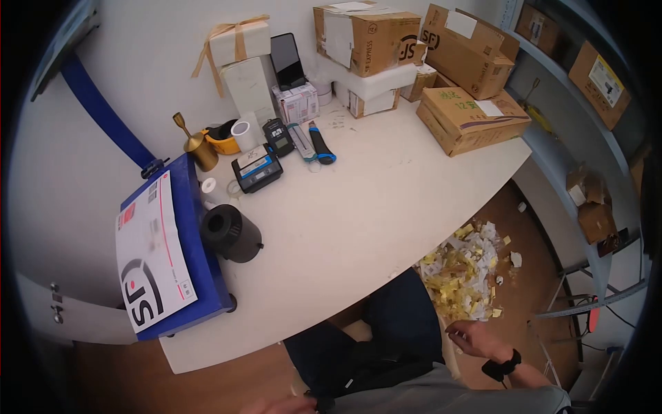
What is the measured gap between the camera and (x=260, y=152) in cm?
48.2

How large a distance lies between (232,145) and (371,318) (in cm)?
64.8

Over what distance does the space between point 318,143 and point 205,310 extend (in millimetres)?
468

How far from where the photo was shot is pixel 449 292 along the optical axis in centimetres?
90.4

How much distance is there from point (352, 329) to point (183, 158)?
0.705 m

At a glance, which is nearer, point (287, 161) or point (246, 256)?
point (246, 256)

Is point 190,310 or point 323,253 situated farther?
point 323,253

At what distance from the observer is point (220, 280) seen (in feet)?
1.119

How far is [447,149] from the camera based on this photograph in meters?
0.520

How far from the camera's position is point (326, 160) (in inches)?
20.19

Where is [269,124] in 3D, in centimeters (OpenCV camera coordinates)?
(-15.5, -19.8, 47.6)

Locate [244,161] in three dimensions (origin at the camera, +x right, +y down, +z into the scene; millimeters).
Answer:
(-216, -108, 476)

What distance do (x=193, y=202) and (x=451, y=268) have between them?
1119mm

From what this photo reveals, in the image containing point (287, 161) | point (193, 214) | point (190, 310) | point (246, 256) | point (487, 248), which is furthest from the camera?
point (487, 248)

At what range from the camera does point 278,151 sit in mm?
513

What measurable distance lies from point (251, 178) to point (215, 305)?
11.30 inches

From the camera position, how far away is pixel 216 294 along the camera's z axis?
30.6 cm

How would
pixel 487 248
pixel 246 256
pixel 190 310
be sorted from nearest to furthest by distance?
pixel 190 310 → pixel 246 256 → pixel 487 248

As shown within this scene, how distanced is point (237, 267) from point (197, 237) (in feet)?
0.386

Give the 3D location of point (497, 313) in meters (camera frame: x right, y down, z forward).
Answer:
(1.009, 0.661, 0.882)

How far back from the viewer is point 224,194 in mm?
496

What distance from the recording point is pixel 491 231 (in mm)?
1043
